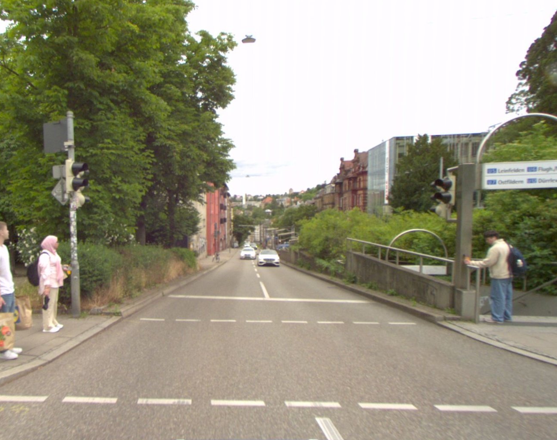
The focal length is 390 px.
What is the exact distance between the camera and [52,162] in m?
7.52

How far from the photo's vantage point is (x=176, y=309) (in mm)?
9356

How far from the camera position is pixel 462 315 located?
28.4ft

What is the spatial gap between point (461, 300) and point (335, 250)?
11.9m

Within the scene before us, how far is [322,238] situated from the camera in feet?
80.8

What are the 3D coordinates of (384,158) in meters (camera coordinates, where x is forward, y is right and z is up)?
(74.94, 16.77, 10.28)

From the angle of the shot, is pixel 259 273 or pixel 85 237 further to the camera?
pixel 259 273

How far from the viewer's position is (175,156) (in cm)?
1295

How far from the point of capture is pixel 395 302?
1151cm

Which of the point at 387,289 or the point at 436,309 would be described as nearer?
the point at 436,309

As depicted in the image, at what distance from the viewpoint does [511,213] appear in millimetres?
12430

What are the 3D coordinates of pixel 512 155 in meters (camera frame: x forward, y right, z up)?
(11.94, 5.63, 1.58)

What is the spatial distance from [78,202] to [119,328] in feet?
8.41

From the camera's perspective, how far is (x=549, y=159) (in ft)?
37.6

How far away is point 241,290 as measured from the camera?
14804 mm

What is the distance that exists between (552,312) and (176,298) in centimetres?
883

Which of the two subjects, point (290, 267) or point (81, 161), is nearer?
point (81, 161)

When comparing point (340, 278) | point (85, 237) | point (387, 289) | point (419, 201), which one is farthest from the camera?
point (419, 201)

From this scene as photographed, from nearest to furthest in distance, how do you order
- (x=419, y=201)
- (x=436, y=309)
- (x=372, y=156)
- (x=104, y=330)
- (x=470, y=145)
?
(x=104, y=330) < (x=436, y=309) < (x=419, y=201) < (x=470, y=145) < (x=372, y=156)

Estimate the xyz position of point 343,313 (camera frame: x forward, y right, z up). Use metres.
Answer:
(10.19, 1.44, -2.31)

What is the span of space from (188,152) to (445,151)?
57.3 m

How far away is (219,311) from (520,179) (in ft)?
21.8

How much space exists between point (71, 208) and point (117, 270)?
1794 mm
